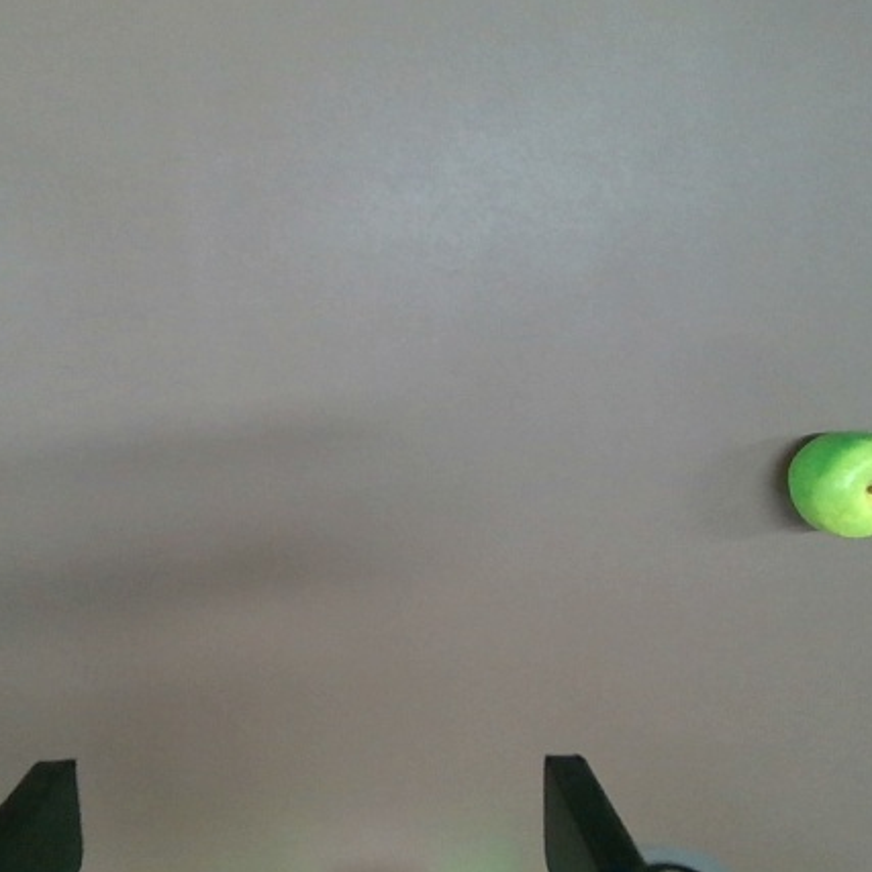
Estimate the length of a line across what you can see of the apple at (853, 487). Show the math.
Real size: about 7.9 cm
Edges: (853, 431), (853, 538)
Size in pixels = 538 - 431 = 107 px
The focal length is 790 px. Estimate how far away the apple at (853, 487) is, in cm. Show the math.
Distance from the camera = focal length * real size / size in pixels = 790 * 7.9 / 107 = 58.3 cm
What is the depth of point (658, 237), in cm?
58.5
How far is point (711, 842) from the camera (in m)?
0.708
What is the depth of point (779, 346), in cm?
60.2
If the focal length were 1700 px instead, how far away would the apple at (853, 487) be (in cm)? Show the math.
Distance from the camera = focal length * real size / size in pixels = 1700 * 7.9 / 107 = 125.5 cm
